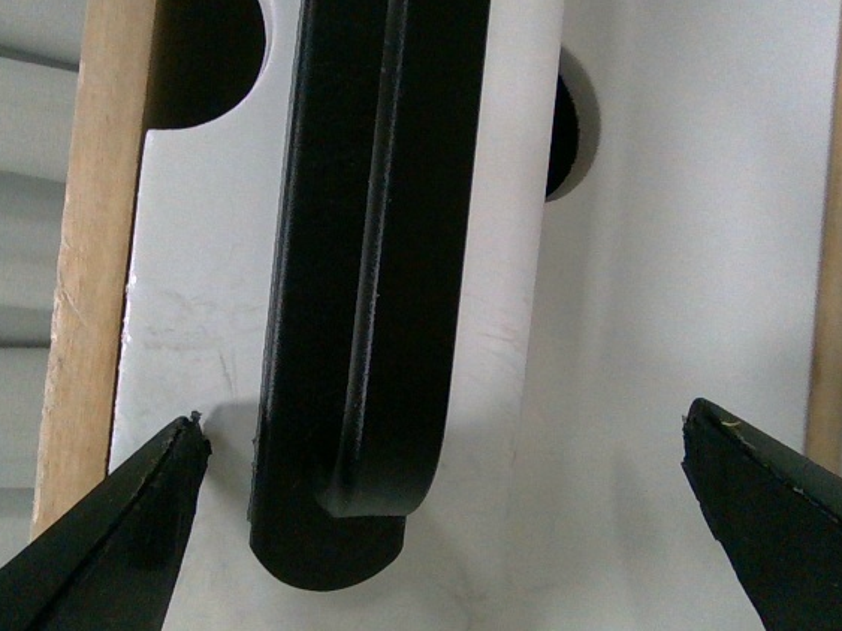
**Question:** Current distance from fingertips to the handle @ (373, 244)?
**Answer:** 30 millimetres

